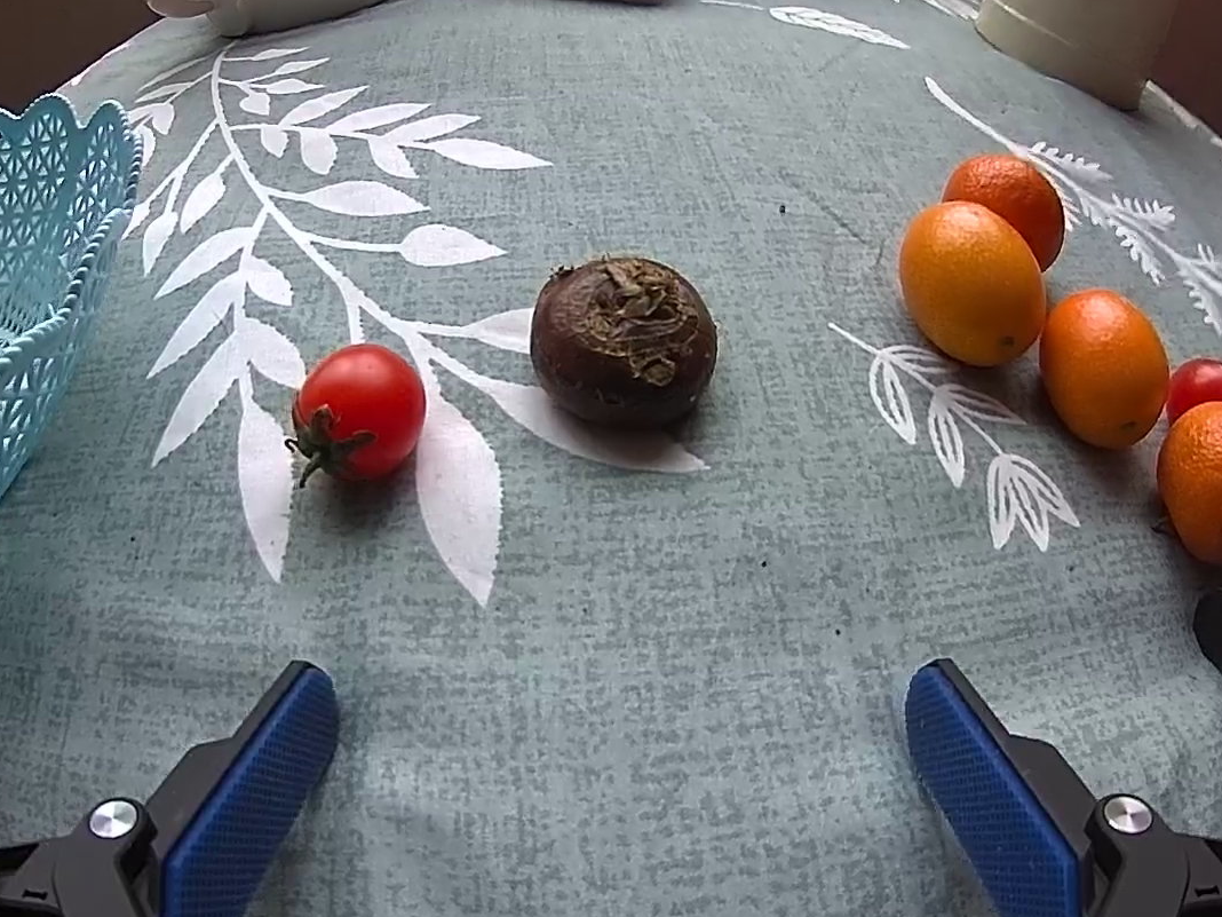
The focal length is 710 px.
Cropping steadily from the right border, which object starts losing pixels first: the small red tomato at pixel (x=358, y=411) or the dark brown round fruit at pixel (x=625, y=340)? the dark brown round fruit
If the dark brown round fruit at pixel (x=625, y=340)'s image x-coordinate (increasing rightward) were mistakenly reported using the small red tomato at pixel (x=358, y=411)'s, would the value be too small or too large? too small
